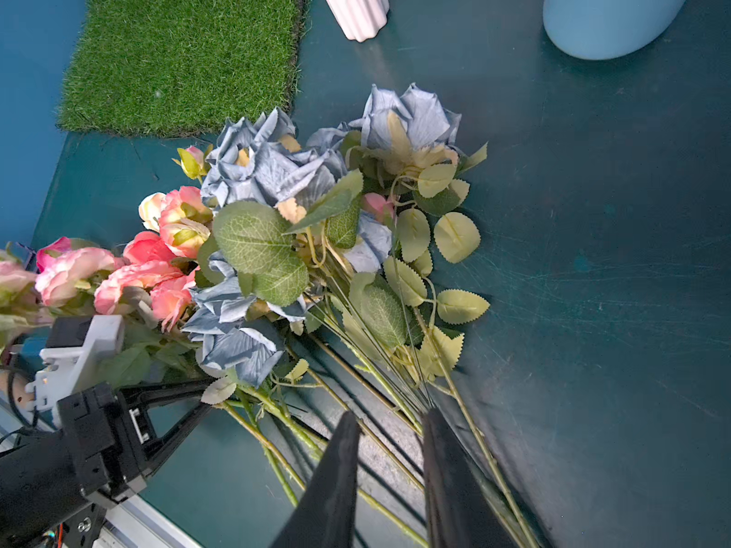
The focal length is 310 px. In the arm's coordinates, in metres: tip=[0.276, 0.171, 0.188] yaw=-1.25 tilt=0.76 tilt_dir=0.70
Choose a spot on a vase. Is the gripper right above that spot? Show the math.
Vase: pixel (595, 29)
Going straight down, the gripper lands at: (455, 373)
Offset right in the picture ≈ 0.120 m
Offset up in the picture ≈ 0.240 m
Picture right, in the arm's axes = (cos(yaw), sin(yaw)) = (cos(-1.25), sin(-1.25)) = (0.315, -0.949)
Picture up, in the arm's axes = (-sin(yaw), cos(yaw)) = (0.949, 0.315)
Move = offset right × picture right + offset up × picture up = 0.120 × (0.315, -0.949) + 0.240 × (0.949, 0.315) = (0.266, -0.038) m
New position = tip + move = (0.276, 0.171) + (0.266, -0.038) = (0.542, 0.133) m
Length of the move = √(0.266² + (-0.038)²) = 0.269 m
Lined up (within 0.02 m)? 0.269 ≥ 0.02, so no
